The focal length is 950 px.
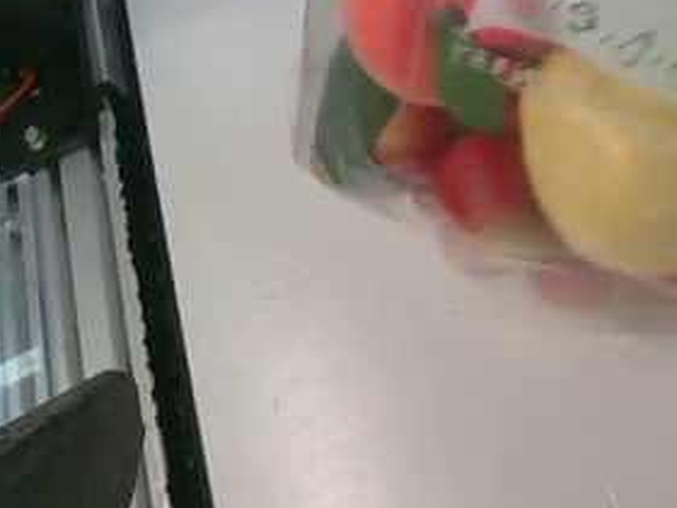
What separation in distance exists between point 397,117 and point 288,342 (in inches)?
7.65

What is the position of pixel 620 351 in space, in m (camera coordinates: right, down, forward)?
(0.121, 0.042, 0.395)

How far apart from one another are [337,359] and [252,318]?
56 millimetres

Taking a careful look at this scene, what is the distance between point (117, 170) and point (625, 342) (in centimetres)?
31.5

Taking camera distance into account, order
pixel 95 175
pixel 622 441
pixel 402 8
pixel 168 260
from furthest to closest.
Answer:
pixel 95 175 → pixel 168 260 → pixel 622 441 → pixel 402 8

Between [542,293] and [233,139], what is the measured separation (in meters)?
0.208

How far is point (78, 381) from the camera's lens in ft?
1.713

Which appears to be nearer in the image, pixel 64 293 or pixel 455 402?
pixel 455 402

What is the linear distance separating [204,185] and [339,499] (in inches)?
7.83

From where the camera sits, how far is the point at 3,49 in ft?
1.971

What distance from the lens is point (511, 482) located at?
0.394 m

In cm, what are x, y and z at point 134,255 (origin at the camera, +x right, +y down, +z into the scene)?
(-11.2, 0.1, 53.7)

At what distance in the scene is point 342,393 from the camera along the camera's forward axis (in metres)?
0.447

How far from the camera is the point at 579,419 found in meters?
0.392

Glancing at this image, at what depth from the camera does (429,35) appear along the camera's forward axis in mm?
276

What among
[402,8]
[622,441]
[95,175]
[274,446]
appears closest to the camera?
[402,8]

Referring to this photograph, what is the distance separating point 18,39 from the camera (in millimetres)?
599

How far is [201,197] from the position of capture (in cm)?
53.3

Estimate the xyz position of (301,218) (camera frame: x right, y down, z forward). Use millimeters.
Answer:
(-18, -18, 497)

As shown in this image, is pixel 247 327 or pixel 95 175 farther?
pixel 95 175

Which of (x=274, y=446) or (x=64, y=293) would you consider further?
(x=64, y=293)

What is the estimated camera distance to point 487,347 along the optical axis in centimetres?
42.3
